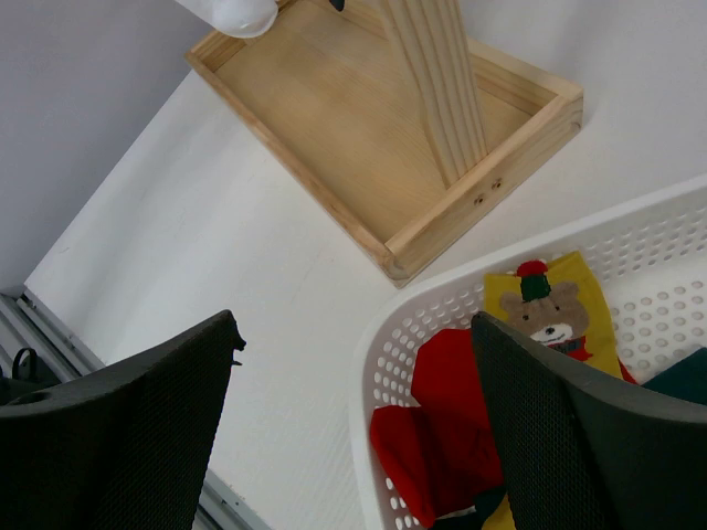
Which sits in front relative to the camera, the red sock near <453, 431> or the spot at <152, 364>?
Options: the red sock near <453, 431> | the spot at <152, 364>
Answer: the spot at <152, 364>
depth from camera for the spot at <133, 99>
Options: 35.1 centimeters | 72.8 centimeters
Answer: 72.8 centimeters
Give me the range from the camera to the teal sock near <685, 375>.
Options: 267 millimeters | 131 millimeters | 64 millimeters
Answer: 267 millimeters
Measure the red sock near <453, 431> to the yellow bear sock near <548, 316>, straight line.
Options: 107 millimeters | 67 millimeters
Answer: 107 millimeters
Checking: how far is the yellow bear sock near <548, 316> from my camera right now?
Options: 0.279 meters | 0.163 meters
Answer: 0.279 meters
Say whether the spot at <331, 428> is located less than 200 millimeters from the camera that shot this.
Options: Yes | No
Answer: No
